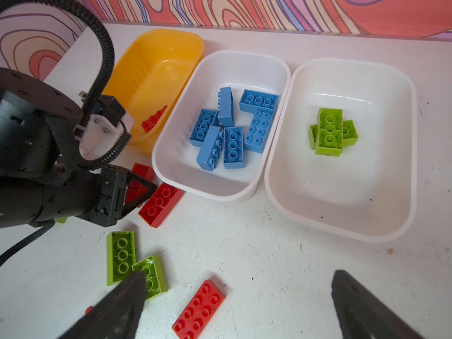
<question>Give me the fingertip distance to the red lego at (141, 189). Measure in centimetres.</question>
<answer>26.5 centimetres</answer>
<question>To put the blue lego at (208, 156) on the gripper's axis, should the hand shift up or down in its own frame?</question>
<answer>down</answer>
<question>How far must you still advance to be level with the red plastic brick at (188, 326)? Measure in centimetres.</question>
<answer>7.4 centimetres</answer>
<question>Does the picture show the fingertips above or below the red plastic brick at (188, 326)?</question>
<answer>above</answer>
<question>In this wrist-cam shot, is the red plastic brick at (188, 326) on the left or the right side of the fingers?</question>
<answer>left</answer>
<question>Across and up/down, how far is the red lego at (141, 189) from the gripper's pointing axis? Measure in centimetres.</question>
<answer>14.5 centimetres left, then 8.4 centimetres down</answer>
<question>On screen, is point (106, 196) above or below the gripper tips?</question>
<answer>above</answer>
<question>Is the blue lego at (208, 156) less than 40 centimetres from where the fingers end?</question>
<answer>yes</answer>
